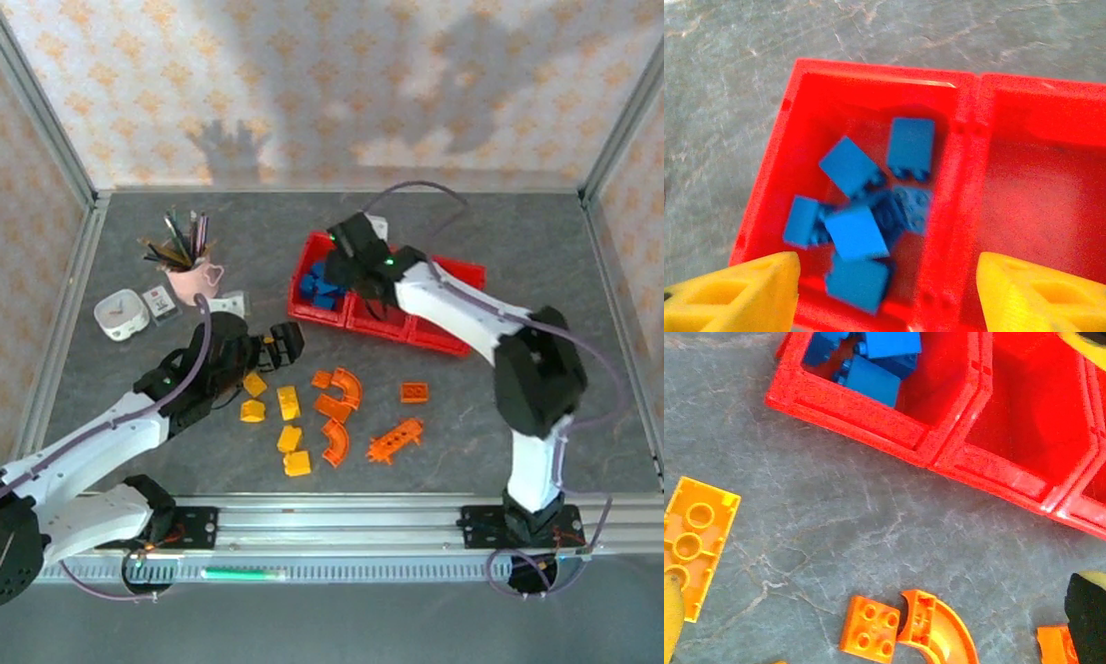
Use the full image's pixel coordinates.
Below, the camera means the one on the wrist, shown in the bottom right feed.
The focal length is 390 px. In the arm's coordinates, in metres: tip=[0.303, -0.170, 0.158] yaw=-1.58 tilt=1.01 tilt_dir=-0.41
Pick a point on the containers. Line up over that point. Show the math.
Containers: pixel (1011, 492)
Going straight down, the gripper lands at: (731, 615)
Offset right in the picture: about 0.189 m
Offset up in the picture: about 0.089 m
Picture right, in the arm's axes = (cos(yaw), sin(yaw)) = (cos(-1.58), sin(-1.58)) = (-0.009, -1.000)
Picture up, in the arm's axes = (-sin(yaw), cos(yaw)) = (1.000, -0.009)
Move = offset right * picture right + offset up * picture up = 0.189 * (-0.009, -1.000) + 0.089 * (1.000, -0.009) = (0.087, -0.190) m
Goal = tip + move = (0.303, -0.170) + (0.087, -0.190) = (0.390, -0.360) m
Length of the move = sqrt(0.087^2 + (-0.190)^2) = 0.209 m
Lined up to begin with (within 0.02 m)? 0.209 >= 0.02, so no
